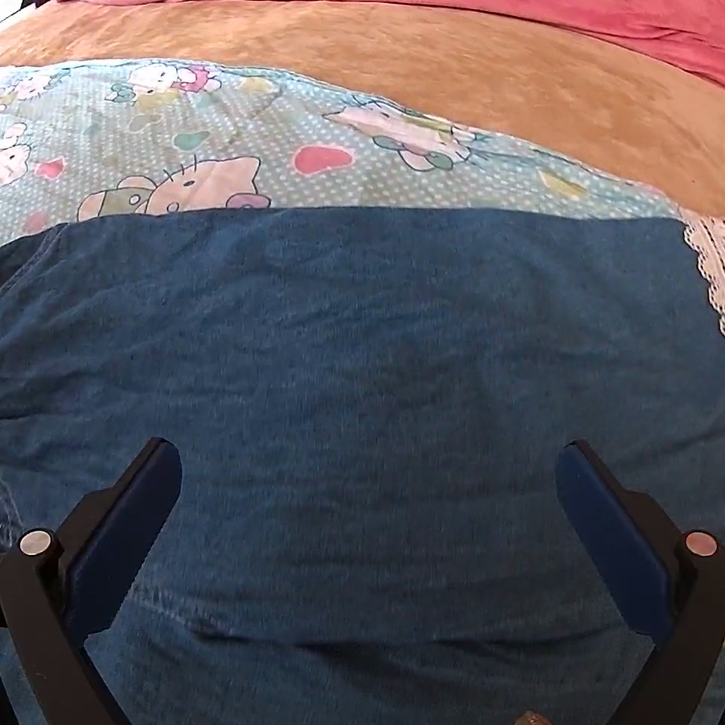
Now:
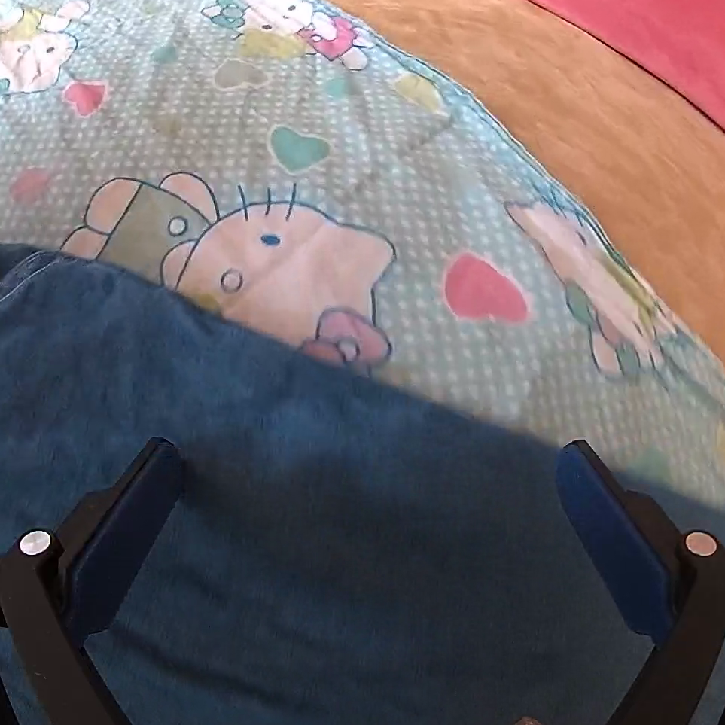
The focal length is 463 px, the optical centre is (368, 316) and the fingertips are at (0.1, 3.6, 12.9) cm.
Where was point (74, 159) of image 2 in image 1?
[59, 198]
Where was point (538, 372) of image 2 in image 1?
[367, 181]
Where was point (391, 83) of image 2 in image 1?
[237, 88]
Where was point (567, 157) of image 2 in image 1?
[369, 80]
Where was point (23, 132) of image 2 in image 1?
[18, 201]
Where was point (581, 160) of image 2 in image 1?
[381, 78]
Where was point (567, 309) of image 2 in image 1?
[377, 147]
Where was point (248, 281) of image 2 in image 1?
[183, 204]
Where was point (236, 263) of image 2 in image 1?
[173, 199]
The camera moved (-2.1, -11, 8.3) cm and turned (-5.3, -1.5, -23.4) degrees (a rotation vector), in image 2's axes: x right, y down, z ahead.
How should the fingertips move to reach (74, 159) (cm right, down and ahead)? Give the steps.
In image 1: (59, 198)
Lens distortion: too large to triangulate
Estimated depth ≈ 16.5 cm
Right of the camera ≈ -12.9 cm
Down from the camera ≈ -6.9 cm
Offset = (right, down, depth) - fingertips = (-12.9, -6.9, 16.5) - (0.1, 3.6, 12.9) = (-13.0, -10.5, 3.6) cm
Between the fingers? no
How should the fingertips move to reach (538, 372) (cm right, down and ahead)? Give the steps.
In image 1: (367, 181)
Lens distortion: small
Corrected for the turn = (367, 181) rotated by (5.3, 1.5, 23.4) degrees = (443, 148)
Parallax in y = 148 - 372 = -224 px
Pixels from centre = 148 - 316 = -168 px
Depth = (focal length · move down - pixels from centre · move ahead) / parallax = (463 · (-11) - (-168) · 8.3) / (-224) = (-5093 - (-1394.4)) / (-224) = -3698.6 / (-224) = 16.5 cm
Right of the camera ≈ 6.4 cm
Down from the camera ≈ 2.1 cm
Offset = (right, down, depth) - fingertips = (6.4, 2.1, 16.5) - (0.1, 3.6, 12.9) = (6.3, -1.5, 3.6) cm
Between the fingers? no
